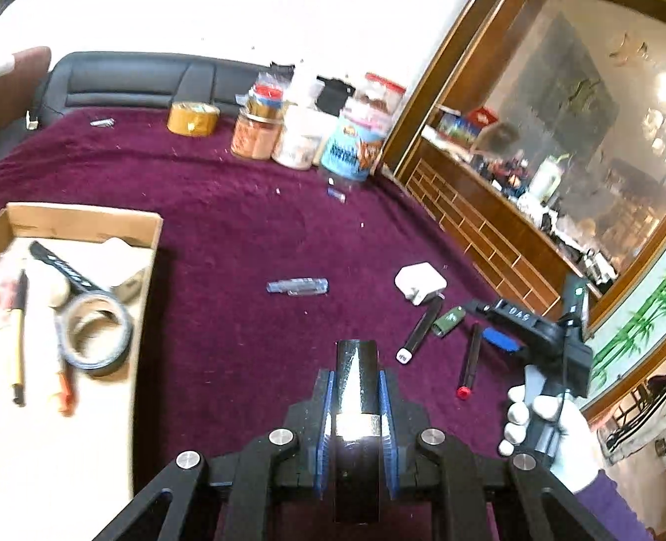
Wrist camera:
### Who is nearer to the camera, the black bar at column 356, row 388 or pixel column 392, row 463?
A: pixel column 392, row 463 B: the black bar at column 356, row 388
A

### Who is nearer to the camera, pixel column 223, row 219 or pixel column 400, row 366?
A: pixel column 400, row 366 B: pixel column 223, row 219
A

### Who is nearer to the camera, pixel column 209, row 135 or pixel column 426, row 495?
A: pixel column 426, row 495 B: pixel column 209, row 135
A

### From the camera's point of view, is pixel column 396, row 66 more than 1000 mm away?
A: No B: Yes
B

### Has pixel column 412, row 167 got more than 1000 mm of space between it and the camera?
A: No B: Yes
B

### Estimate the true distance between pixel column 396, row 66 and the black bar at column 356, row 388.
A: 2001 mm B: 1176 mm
A

